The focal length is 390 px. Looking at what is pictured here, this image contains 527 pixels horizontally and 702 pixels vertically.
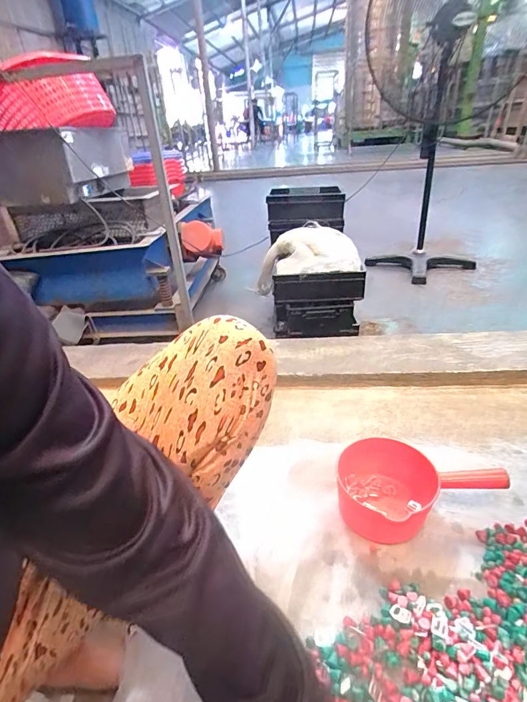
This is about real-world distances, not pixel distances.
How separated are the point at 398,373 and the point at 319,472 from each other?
550 millimetres

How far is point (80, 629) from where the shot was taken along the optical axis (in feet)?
1.204

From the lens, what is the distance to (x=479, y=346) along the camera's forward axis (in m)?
1.206

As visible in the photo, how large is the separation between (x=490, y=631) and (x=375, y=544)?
16.3 cm

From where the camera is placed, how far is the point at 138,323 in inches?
61.02

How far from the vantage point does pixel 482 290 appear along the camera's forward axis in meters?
2.054

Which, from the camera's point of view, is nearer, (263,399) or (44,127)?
(263,399)

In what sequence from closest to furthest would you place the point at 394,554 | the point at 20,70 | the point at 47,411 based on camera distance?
the point at 47,411 < the point at 394,554 < the point at 20,70

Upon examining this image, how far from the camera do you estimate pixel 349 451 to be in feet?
2.167

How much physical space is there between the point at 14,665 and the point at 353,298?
1308mm

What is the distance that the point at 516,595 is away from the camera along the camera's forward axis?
50.8 centimetres

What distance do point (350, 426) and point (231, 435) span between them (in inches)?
26.59

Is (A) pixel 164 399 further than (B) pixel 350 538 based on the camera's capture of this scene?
No

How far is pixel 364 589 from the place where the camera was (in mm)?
533

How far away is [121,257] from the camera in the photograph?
1.458 metres

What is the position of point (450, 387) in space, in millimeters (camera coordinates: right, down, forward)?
(529, 104, 1108)

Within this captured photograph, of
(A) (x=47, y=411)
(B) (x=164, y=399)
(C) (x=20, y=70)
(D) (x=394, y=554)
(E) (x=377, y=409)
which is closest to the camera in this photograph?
(A) (x=47, y=411)

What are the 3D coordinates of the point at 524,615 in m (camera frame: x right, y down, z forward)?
(0.325, 0.330, 0.488)

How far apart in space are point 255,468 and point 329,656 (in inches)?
10.84

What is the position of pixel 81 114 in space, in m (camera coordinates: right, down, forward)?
(-0.639, -0.833, 1.379)

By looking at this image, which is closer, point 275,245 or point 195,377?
point 195,377

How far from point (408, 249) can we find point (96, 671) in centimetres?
252.6

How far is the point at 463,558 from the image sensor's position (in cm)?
55.9
